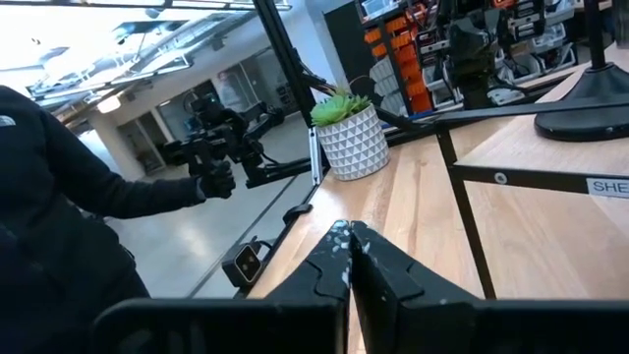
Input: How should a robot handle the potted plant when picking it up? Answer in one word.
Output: Gently
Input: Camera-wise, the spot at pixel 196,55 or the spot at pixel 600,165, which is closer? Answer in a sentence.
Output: That's the spot at pixel 600,165.
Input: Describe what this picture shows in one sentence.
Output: A dark gripper points along a light wooden surface with a potted succulent on it, while a person in a dark jacket stands to the left in a large indoor workspace.
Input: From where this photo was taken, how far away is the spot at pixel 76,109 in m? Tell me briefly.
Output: Somewhere near 4.647m.
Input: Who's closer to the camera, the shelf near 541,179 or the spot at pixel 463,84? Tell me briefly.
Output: The shelf near 541,179, it seems.
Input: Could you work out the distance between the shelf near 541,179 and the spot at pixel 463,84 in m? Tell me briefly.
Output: Just about 0.565m.
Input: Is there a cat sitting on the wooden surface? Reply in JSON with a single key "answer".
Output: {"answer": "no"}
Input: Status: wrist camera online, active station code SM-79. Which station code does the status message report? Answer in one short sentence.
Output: The active station code is SM-79.
